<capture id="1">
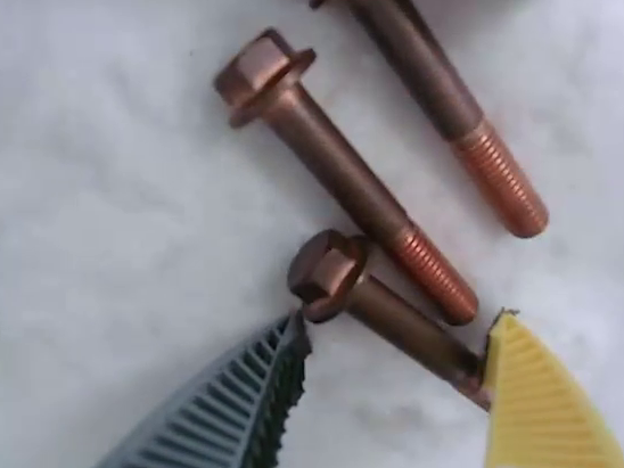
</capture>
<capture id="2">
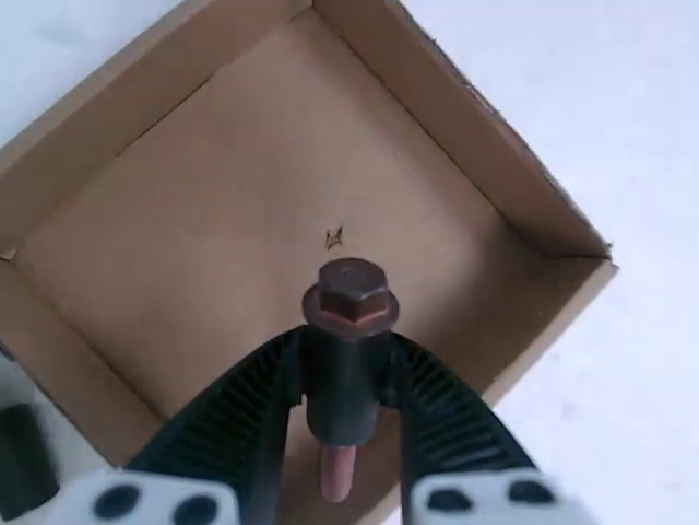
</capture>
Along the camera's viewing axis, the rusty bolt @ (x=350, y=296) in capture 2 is 9.9 cm out.
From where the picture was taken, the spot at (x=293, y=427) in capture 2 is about 19.4 cm away.
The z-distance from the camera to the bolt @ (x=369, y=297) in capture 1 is 10.4 cm.
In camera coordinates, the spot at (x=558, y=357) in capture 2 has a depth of 21.7 cm.
